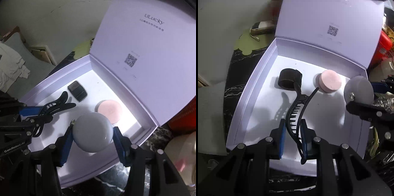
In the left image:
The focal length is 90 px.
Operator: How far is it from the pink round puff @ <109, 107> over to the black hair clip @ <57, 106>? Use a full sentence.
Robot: In the real scene, the pink round puff @ <109, 107> and the black hair clip @ <57, 106> are separated by 10.1 cm, point to point.
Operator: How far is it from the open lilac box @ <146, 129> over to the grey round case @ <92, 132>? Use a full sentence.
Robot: In the real scene, the open lilac box @ <146, 129> and the grey round case @ <92, 132> are separated by 12.4 cm, point to point.
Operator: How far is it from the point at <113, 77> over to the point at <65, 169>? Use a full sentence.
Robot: In the real scene, the point at <113, 77> and the point at <65, 169> are separated by 22.5 cm, point to point.
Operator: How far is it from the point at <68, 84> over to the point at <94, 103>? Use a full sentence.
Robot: In the real scene, the point at <68, 84> and the point at <94, 103> are separated by 9.6 cm, point to point.
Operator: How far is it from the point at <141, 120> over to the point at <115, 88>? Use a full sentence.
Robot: In the real scene, the point at <141, 120> and the point at <115, 88> are separated by 9.1 cm, point to point.
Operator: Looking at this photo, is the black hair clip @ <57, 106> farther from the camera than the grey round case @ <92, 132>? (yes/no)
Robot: Yes
